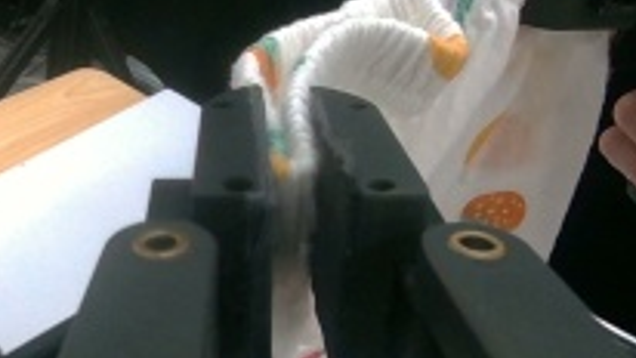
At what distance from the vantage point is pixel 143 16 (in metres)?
1.445

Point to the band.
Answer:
[307, 72]

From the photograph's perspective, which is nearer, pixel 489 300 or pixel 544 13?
pixel 489 300

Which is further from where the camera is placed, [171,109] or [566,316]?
[171,109]

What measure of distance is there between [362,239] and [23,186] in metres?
0.460

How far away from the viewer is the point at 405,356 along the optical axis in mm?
90

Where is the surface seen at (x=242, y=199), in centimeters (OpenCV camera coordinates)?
(-1.0, 0.3, 8.9)

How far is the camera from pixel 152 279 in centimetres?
7.3

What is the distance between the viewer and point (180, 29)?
4.615ft

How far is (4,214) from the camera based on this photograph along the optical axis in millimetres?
460

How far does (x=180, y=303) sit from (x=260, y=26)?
126.2cm

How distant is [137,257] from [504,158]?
0.515ft

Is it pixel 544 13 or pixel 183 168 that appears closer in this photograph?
pixel 544 13

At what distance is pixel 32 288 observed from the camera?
0.415 meters

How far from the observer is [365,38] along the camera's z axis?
14.7 centimetres

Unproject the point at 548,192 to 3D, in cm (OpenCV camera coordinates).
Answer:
(7.4, 0.5, 23.1)

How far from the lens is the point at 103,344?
0.205 feet

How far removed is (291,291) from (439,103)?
0.255 feet
